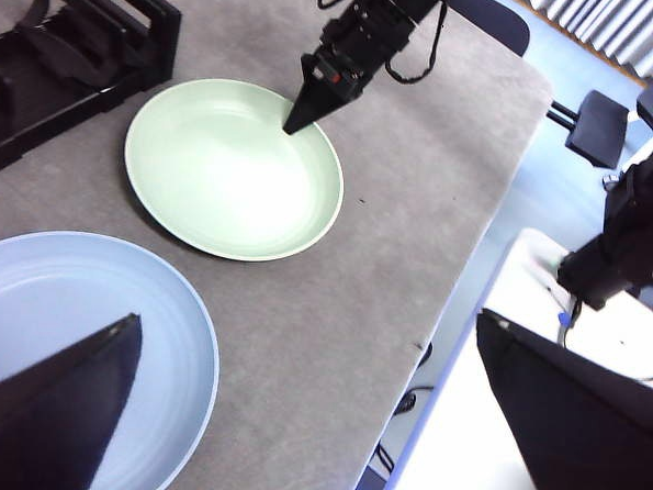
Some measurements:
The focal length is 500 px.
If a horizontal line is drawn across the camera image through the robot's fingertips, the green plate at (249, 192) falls above it.
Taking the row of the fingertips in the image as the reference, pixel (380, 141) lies above it.
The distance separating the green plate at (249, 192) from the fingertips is 14 inches.
